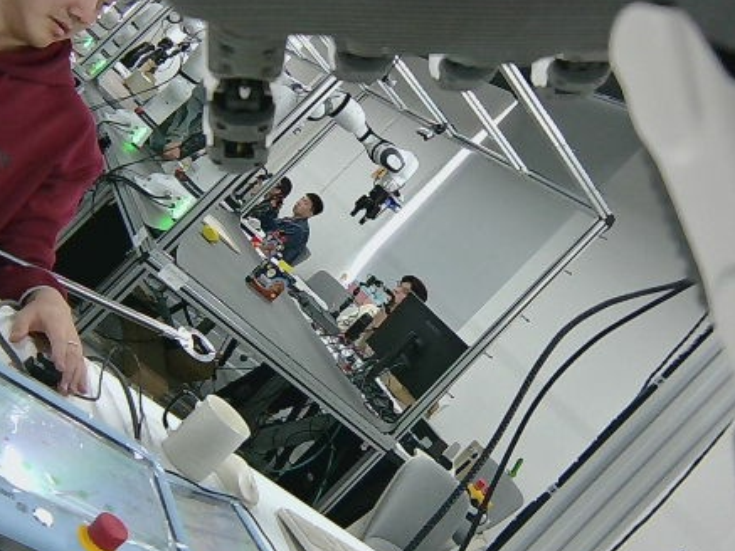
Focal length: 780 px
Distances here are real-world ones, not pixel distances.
Going straight from the point at x=608, y=519 to the point at x=727, y=57 covers 24.0 in.
The point at x=4, y=146 and the point at x=251, y=79 are 47.5 in apart.
The point at x=661, y=397 sits 25.1 in from the camera.
Of the point at x=4, y=146 and the point at x=608, y=519, the lower depth value goes to the point at x=608, y=519.
Of the point at x=727, y=57 and the point at x=658, y=415, the more remote from the camera is the point at x=658, y=415.
The point at x=251, y=79 has a depth from the camera of 6.7 in.
Looking through the camera, the point at x=251, y=59 is about 5.9 in away.
The point at x=661, y=397 and the point at x=658, y=415 sit about 0.6 in from each other.
